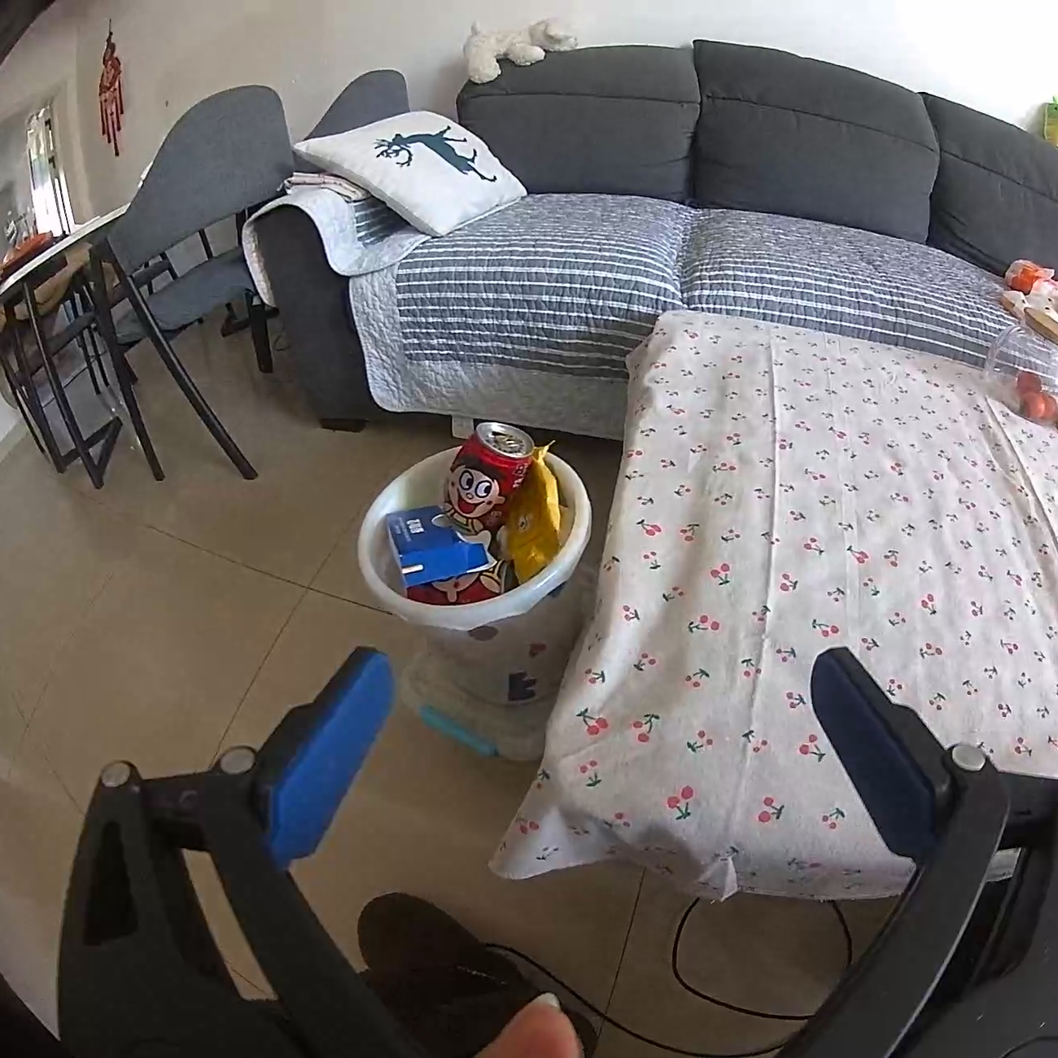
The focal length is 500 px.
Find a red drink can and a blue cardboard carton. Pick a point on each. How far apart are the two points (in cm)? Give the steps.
Red drink can: pixel (492, 461), depth ≈ 36.5 cm
Blue cardboard carton: pixel (429, 545), depth ≈ 34.7 cm
Offset across the image ≈ 7.6 cm
Depth offset = 36.5 − 34.7 = 1.8 cm
Distance = √(offset across the image² + depth offset²) = √(7.6² + 1.8²) = 7.8 cm
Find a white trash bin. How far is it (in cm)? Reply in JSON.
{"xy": [483, 677], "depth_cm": 41.0}
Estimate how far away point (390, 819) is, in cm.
47.1
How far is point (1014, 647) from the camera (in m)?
0.26
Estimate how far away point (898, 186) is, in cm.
80.5
